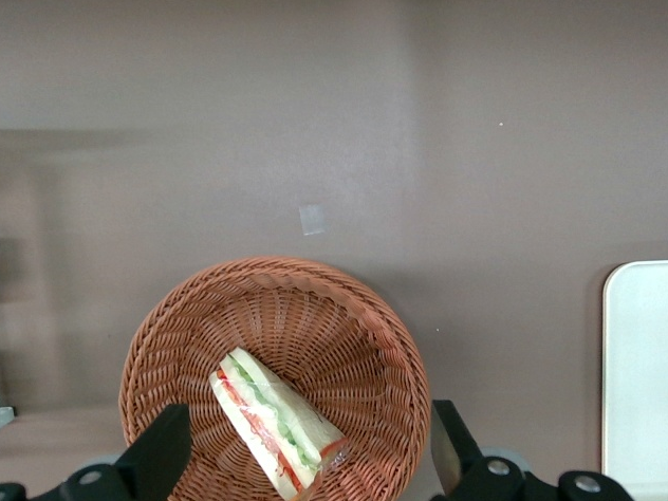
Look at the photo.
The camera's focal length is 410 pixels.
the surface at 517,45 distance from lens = 41.9cm
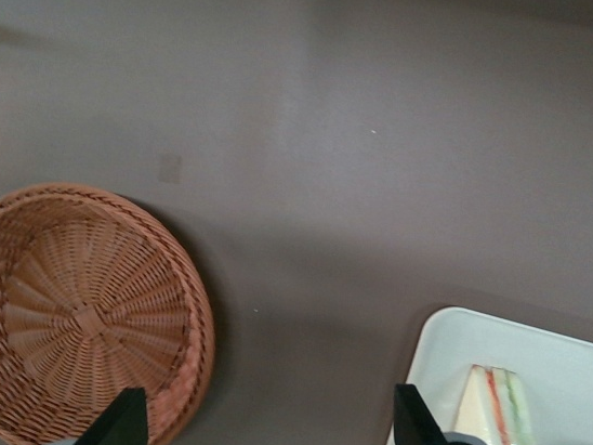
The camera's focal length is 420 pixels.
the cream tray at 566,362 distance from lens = 41.8cm
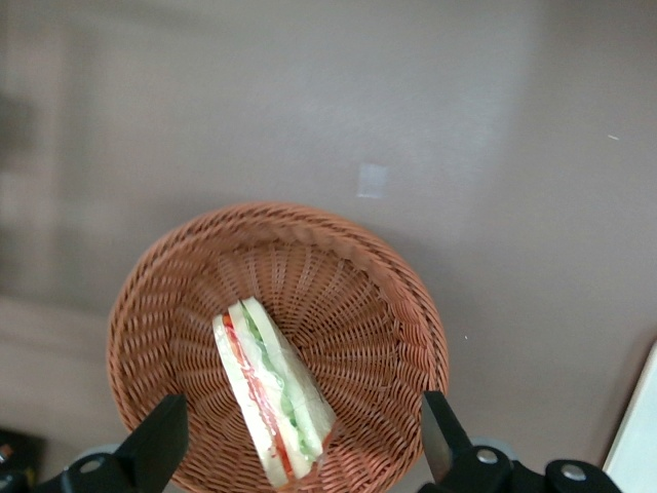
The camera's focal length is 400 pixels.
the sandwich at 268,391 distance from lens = 30.8cm
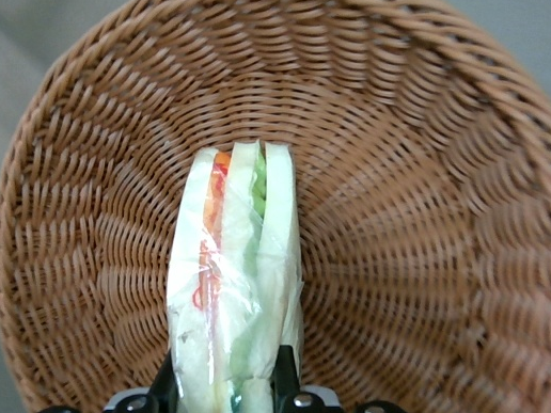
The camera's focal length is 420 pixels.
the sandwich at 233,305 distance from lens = 15.1cm
